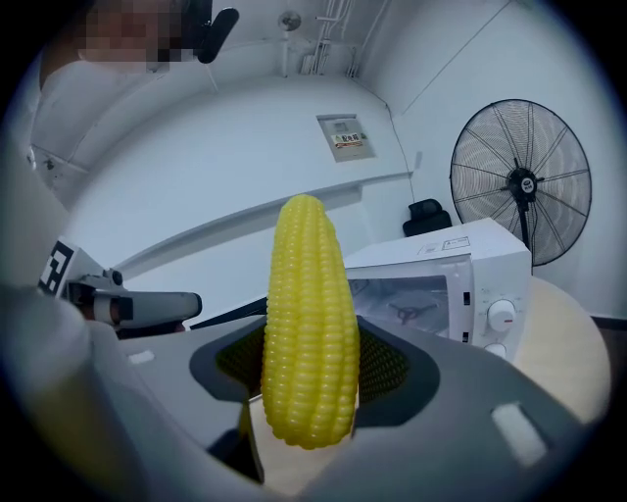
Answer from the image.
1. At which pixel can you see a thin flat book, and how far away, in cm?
no thin flat book in this image
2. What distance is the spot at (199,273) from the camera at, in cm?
105.2 cm
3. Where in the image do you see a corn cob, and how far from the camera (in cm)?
(306,315), 6.7 cm
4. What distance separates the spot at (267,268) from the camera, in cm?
116.8 cm
